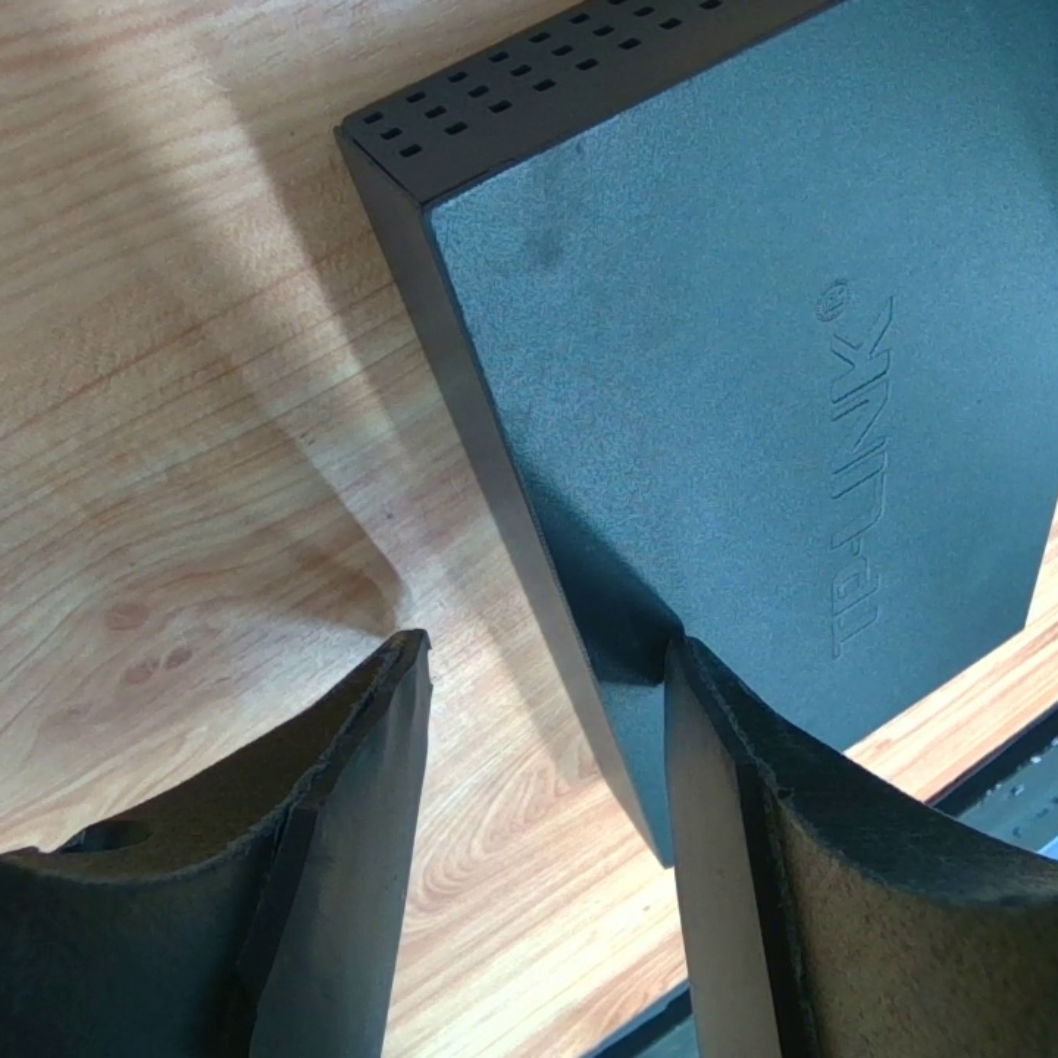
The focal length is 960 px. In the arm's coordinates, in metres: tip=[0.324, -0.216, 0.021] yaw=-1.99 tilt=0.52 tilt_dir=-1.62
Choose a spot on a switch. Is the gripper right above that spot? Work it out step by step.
Switch: at (786, 332)
Spot straight below the gripper: (519, 627)
Gap right in the picture ≈ 0.028 m
Gap up in the picture ≈ 0.054 m
Picture right, in the arm's axes = (cos(yaw), sin(yaw)) = (cos(-1.99), sin(-1.99)) = (-0.407, -0.913)
Picture up, in the arm's axes = (-sin(yaw), cos(yaw)) = (0.913, -0.407)
Move = gap right · picture right + gap up · picture up = 0.028 · (-0.407, -0.913) + 0.054 · (0.913, -0.407) = (0.038, -0.048) m
Goal = tip + move = (0.324, -0.216) + (0.038, -0.048) = (0.362, -0.264) m
Length of the move = √(0.038² + (-0.048)²) = 0.061 m
Lined up (within 0.02 m)? 0.061 ≥ 0.02, so no
